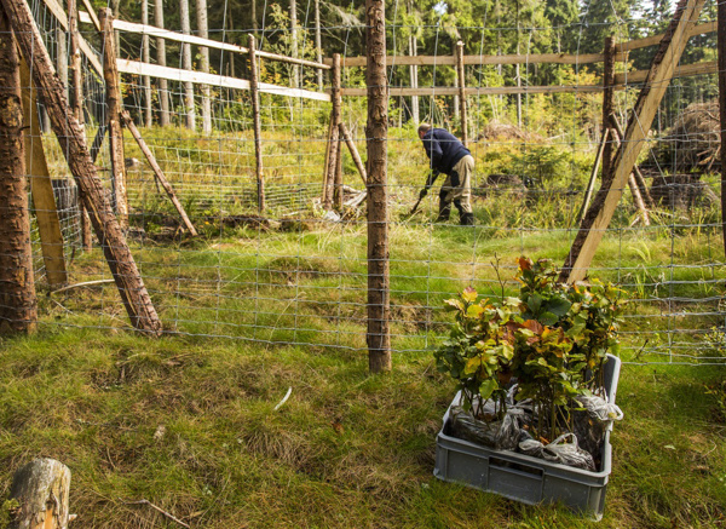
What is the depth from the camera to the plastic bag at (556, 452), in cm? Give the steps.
Edge pixels: (518, 442), (594, 460)
Physical size parallel to the image plane ≈ 37.2 cm
Apparent size = √((594 − 518)² + (460 − 442)²) = 78 px
Focal length ≈ 550 px
Distance from the camera = focal length × physical size / apparent size = 550 × 37.2 / 78 = 262.3 cm
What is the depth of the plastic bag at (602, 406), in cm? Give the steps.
Edge pixels: (582, 394), (620, 420)
Physical size parallel to the image plane ≈ 23.4 cm
Apparent size = √((620 − 582)² + (420 − 394)²) = 46 px
Distance from the camera = focal length × physical size / apparent size = 550 × 23.4 / 46 = 279.8 cm
